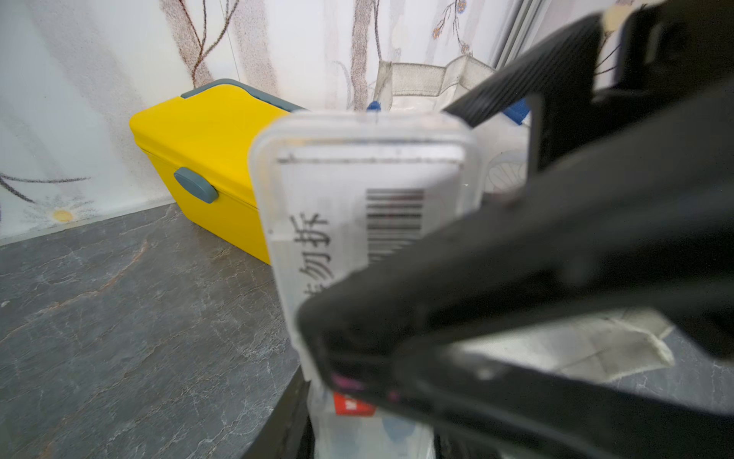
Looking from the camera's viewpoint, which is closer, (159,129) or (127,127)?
(159,129)

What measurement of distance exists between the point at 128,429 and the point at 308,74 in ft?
1.57

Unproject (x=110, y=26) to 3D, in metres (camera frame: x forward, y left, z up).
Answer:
(0.294, 0.302, 0.215)

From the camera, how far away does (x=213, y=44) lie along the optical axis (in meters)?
0.35

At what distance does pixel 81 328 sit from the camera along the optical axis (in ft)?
0.93

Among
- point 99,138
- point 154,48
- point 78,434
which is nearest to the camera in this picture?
point 78,434

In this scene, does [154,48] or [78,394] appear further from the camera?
[154,48]

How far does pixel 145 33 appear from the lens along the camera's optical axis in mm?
312

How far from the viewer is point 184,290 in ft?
1.06

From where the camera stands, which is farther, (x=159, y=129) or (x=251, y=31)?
(x=251, y=31)

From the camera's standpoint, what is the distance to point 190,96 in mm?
315

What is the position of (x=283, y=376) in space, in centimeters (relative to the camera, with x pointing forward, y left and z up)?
(28.4, 9.9, -15.5)

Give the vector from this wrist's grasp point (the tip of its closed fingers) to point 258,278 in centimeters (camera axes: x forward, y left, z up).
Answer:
(25.2, 15.6, -1.5)

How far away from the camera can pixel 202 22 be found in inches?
13.11

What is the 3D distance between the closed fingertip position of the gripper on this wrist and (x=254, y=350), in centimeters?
25.6

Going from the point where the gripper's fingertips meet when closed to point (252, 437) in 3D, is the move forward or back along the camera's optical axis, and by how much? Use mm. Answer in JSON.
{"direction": "forward", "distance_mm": 156}

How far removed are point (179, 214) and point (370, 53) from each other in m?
0.41

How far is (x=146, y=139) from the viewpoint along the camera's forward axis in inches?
10.79

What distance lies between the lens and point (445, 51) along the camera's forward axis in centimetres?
54.2

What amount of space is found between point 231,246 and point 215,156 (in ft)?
0.50

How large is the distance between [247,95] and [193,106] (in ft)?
0.20

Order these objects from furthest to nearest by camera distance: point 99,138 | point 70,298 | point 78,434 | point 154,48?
point 99,138 → point 154,48 → point 70,298 → point 78,434

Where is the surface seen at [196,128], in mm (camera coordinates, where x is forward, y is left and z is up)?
(278, 192, 100)

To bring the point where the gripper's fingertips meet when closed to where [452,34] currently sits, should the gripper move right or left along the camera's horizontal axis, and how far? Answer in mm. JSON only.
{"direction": "right", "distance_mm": 161}

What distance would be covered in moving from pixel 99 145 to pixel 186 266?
198 mm

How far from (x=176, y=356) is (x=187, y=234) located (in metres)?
0.16

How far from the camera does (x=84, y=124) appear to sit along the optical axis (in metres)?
0.33
